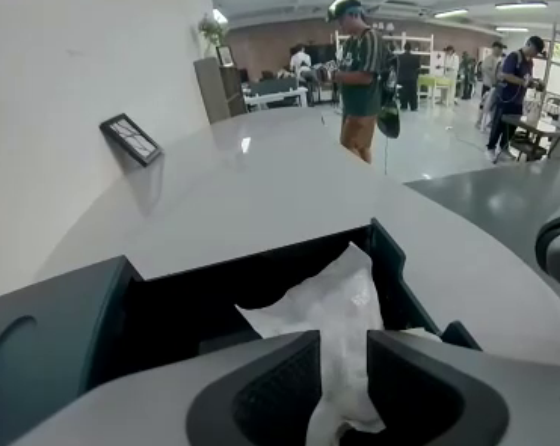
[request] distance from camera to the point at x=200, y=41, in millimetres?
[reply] 1252 millimeters
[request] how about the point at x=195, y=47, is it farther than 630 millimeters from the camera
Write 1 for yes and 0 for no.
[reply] 1
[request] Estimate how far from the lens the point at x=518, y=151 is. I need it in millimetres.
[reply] 1815 millimeters
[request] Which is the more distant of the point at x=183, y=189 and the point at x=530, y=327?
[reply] the point at x=183, y=189
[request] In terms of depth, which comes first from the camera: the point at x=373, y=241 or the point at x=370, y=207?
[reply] the point at x=373, y=241
